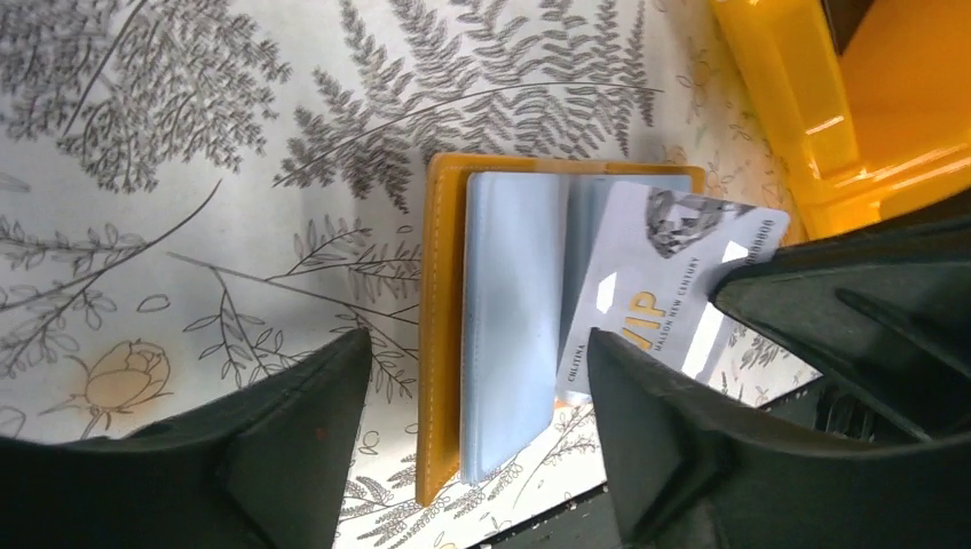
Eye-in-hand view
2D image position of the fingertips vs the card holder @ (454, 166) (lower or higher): lower
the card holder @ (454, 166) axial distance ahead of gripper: 0.027 m
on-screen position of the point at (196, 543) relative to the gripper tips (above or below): below
